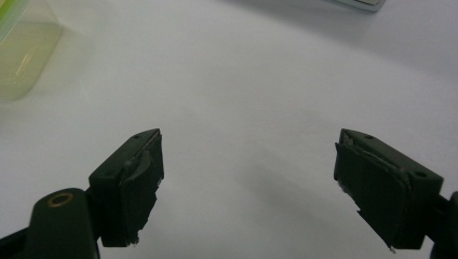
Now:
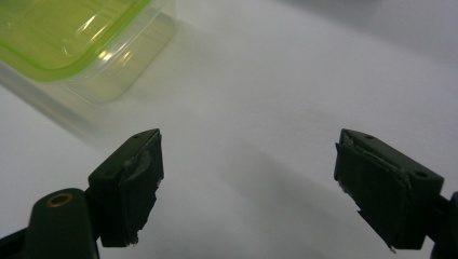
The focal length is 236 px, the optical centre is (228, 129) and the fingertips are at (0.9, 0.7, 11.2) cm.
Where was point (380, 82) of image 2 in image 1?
[379, 93]
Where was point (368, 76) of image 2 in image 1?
[367, 87]
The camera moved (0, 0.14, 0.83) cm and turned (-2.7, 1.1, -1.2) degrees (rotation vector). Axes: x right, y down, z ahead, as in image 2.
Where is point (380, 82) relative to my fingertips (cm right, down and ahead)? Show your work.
Same point in image 1: (379, 93)
Lens distortion: small
Without the rotation = (379, 93) rotated by (2.7, -1.1, 1.2) degrees = (375, 85)
Shift in x = 375 − 380 = -5 px, too small to triangulate
Depth by eye ≈ 15.6 cm
Right of the camera ≈ 10.2 cm
Down from the camera ≈ -3.1 cm
From the fingertips = (right, down, depth) − fingertips = (10.2, -3.1, 15.6) − (0.9, 0.7, 11.2) = (9.3, -3.8, 4.4) cm
Between the fingers? no
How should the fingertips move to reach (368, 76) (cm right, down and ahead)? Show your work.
Same point in image 1: (367, 87)
Lens distortion: small
Without the rotation = (367, 87) rotated by (2.7, -1.1, 1.2) degrees = (363, 79)
Shift in x = 363 − 368 = -5 px, too small to triangulate
Depth by eye ≈ 15.8 cm
Right of the camera = (x − centre x) × depth / focal length = (368 − 228) × 15.8 / 236 = 9.4 cm
Down from the camera = (y − centre y) × depth / focal length = (76 − 129) × 15.8 / 236 = -3.5 cm
From the fingertips = (right, down, depth) − fingertips = (9.4, -3.5, 15.8) − (0.9, 0.7, 11.2) = (8.5, -4.2, 4.6) cm
Between the fingers? no
